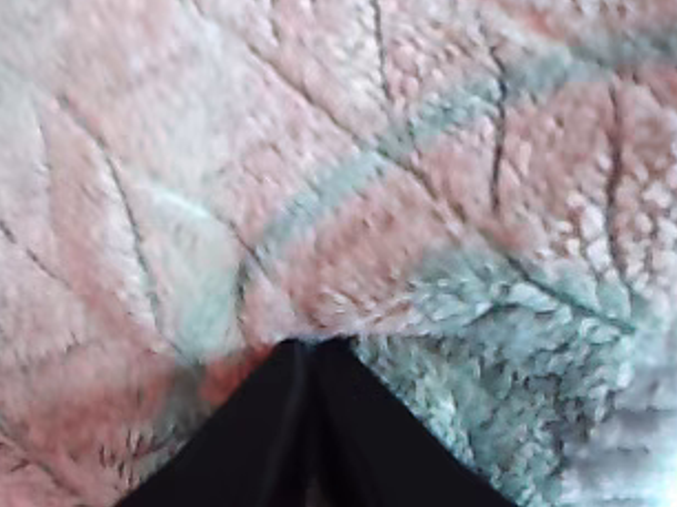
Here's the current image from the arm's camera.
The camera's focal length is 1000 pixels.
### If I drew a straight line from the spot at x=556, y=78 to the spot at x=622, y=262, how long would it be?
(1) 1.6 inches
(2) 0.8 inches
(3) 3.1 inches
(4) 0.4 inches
2

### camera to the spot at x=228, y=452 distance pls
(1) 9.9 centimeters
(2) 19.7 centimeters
1

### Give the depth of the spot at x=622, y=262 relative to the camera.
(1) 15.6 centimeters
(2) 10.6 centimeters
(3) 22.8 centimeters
2

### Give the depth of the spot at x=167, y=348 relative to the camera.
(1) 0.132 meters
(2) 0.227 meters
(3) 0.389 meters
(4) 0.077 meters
1

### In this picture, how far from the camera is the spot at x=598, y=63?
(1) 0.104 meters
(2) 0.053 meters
1

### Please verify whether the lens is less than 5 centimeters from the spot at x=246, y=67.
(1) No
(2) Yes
1

